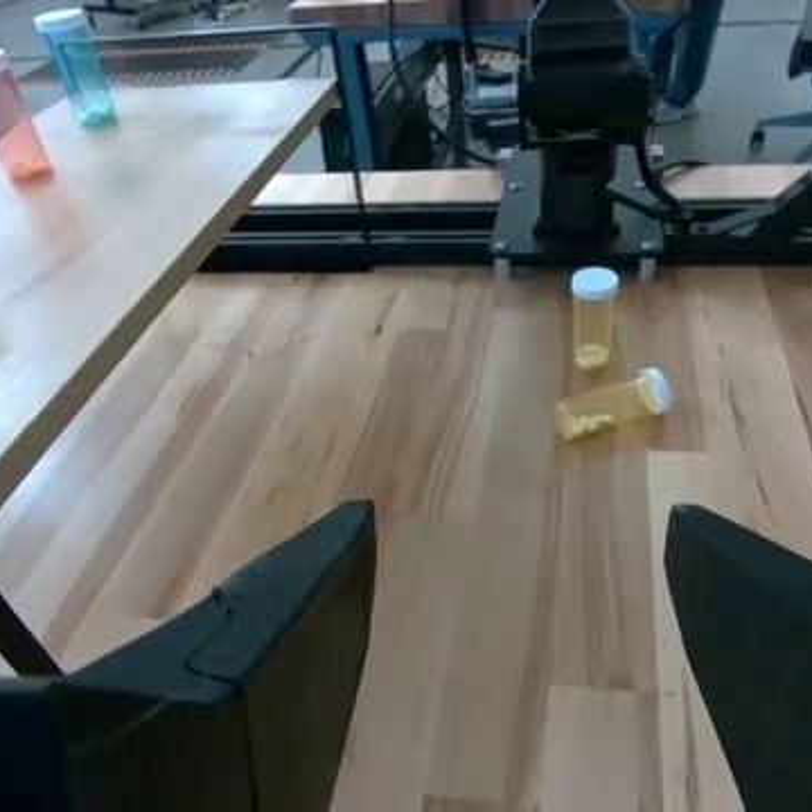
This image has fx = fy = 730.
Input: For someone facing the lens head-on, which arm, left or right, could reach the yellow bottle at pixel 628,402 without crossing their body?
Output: left
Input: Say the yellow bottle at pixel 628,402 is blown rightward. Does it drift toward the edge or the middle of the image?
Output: the edge
